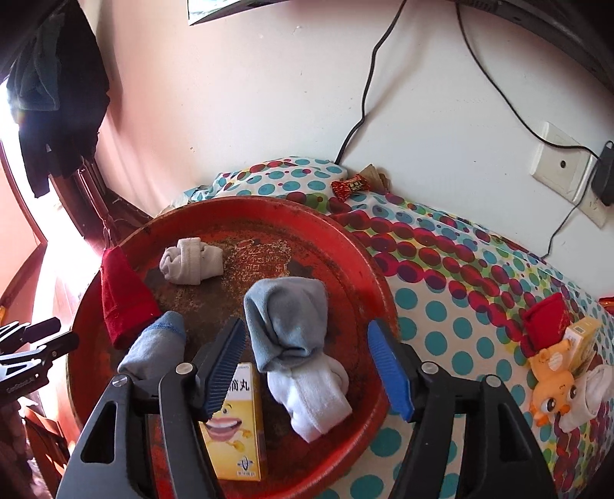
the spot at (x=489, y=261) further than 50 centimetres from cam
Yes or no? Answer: No
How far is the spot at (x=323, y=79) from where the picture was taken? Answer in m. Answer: 0.277 metres, roughly.
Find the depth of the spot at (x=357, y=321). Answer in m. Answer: 0.203 metres.
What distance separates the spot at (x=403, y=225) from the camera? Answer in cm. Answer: Somewhere near 29.2 centimetres.
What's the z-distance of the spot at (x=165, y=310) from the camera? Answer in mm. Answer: Close to 212 millimetres.
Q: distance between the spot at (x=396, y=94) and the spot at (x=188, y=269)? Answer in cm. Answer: It comes to 33.2 centimetres.
